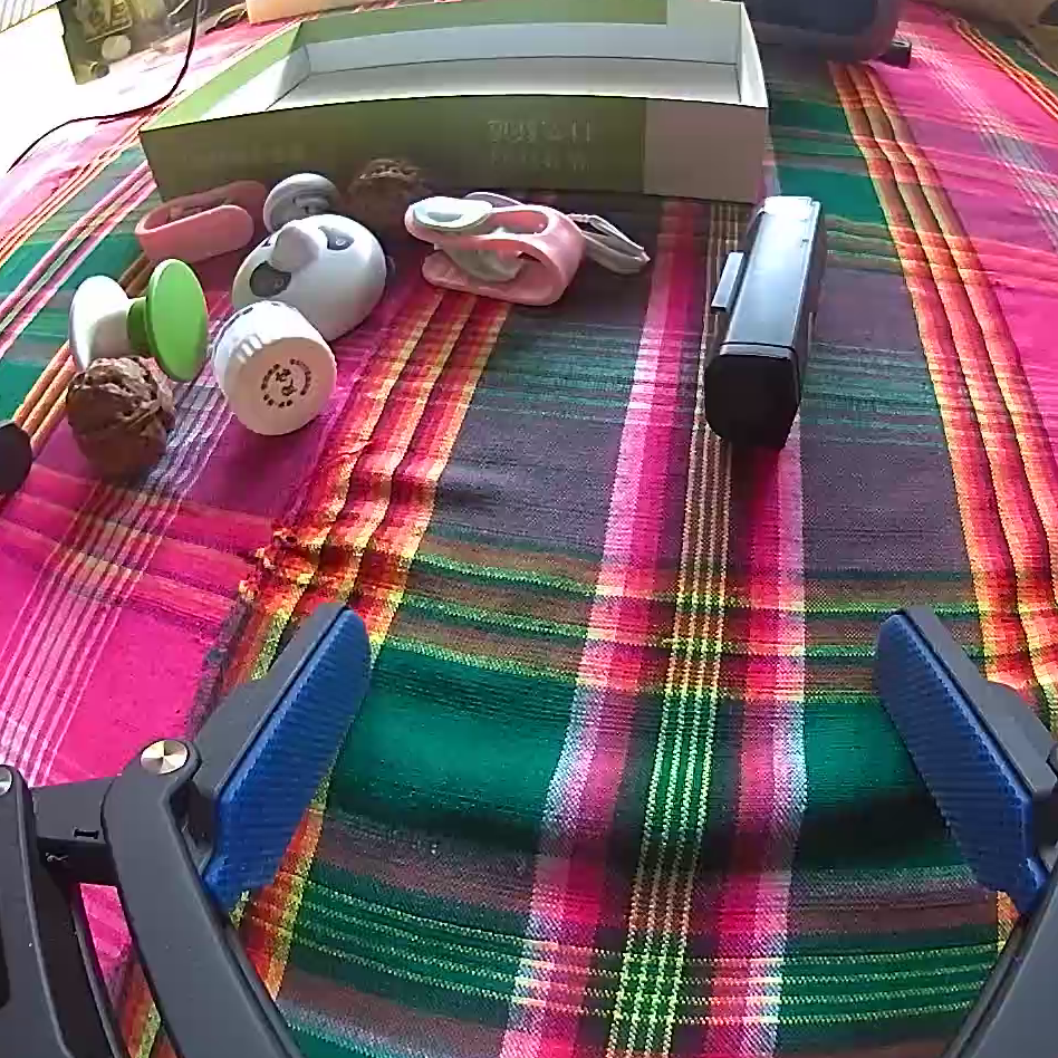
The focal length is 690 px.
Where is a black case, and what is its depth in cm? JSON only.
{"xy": [763, 320], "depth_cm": 13.8}
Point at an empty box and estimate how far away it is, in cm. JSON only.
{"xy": [455, 108], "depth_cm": 19.8}
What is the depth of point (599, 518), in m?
0.136
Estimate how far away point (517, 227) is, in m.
0.178
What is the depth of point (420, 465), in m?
0.145
